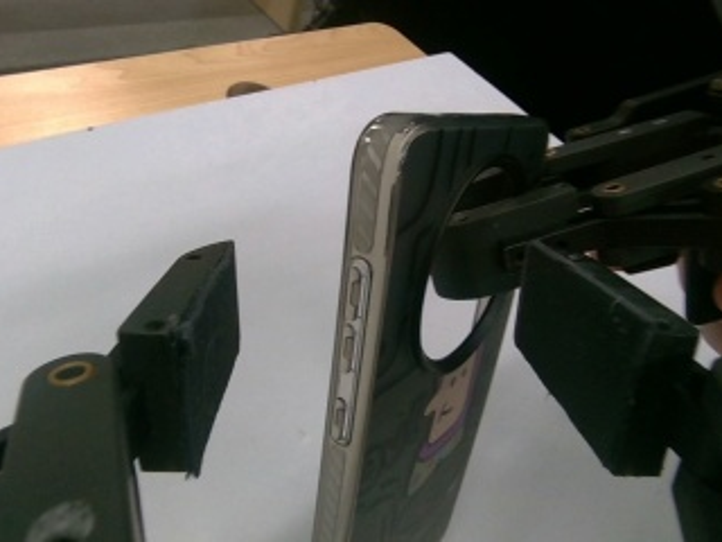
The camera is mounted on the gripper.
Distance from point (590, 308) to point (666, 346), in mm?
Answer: 13 millimetres.
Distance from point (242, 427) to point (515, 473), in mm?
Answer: 148 millimetres.
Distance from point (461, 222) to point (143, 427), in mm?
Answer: 86 millimetres.
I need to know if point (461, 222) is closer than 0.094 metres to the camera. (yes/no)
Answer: No.
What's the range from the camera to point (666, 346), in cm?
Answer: 7.0 centimetres.
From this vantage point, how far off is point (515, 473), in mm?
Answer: 268 millimetres.
